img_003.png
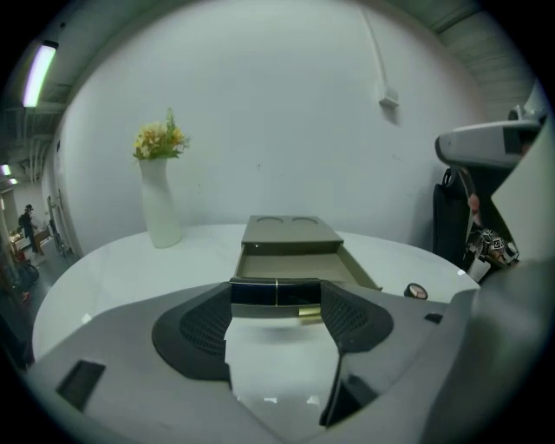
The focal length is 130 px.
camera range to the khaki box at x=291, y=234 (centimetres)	31.9
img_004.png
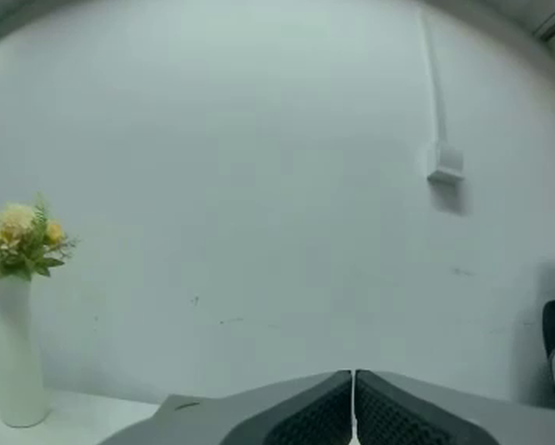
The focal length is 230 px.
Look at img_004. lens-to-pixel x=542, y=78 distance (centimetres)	60.2
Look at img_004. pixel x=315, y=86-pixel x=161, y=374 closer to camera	pixel x=161, y=374
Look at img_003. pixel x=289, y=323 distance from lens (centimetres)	16.1
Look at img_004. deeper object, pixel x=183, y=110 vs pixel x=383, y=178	pixel x=183, y=110
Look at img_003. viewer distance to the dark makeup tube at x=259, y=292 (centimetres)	8.7
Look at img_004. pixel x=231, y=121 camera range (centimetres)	55.4
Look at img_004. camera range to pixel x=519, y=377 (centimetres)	32.8
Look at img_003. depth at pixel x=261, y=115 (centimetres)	39.0
